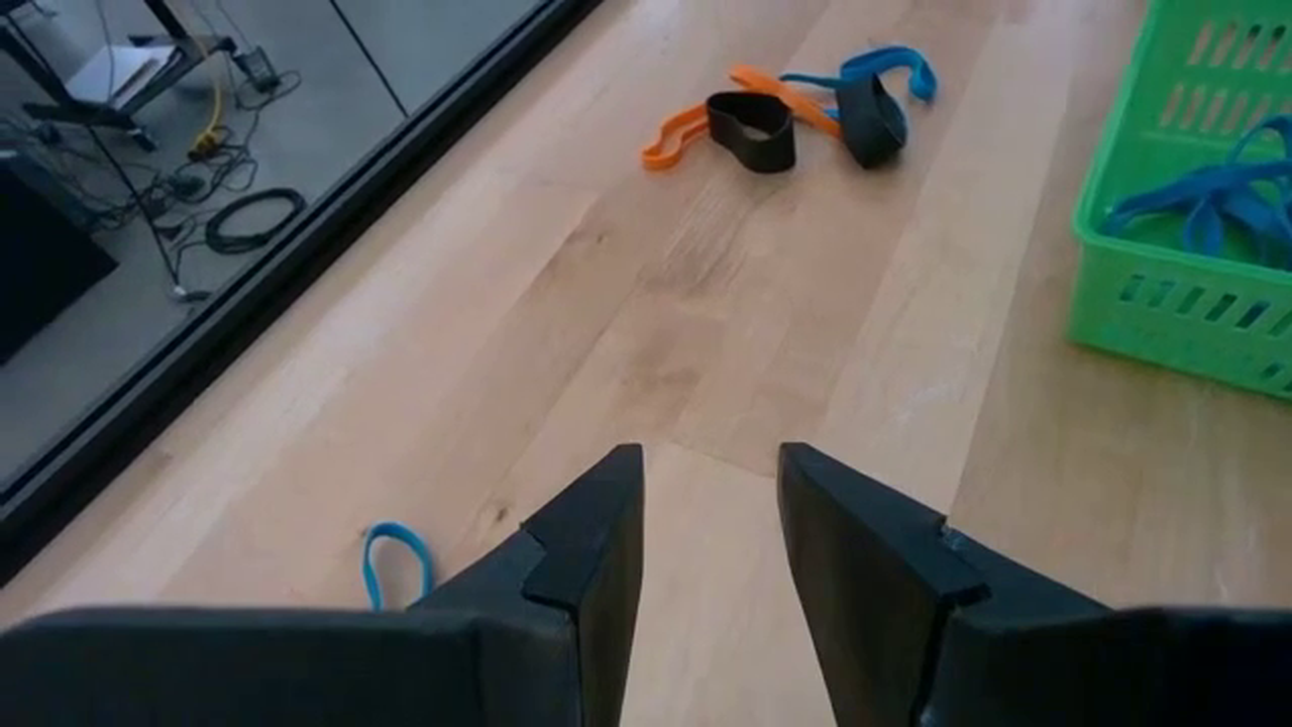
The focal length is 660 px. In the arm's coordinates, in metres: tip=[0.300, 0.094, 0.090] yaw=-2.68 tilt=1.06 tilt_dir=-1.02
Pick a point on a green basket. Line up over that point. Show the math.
Green basket: pixel (1177, 309)
Going straight down, the gripper lands at: (745, 662)
Offset right in the picture ≈ 0.134 m
Offset up in the picture ≈ 0.077 m
Picture right, in the arm's axes = (cos(yaw), sin(yaw)) = (cos(-2.68), sin(-2.68)) = (-0.895, -0.445)
Picture up, in the arm's axes = (-sin(yaw), cos(yaw)) = (0.445, -0.895)
Move = offset right × picture right + offset up × picture up = 0.134 × (-0.895, -0.445) + 0.077 × (0.445, -0.895) = (-0.086, -0.129) m
Goal = tip + move = (0.300, 0.094) + (-0.086, -0.129) = (0.214, -0.035) m
Length of the move = √((-0.086)² + (-0.129)²) = 0.155 m
Already lined up (within 0.02 m)? 0.155 ≥ 0.02, so no
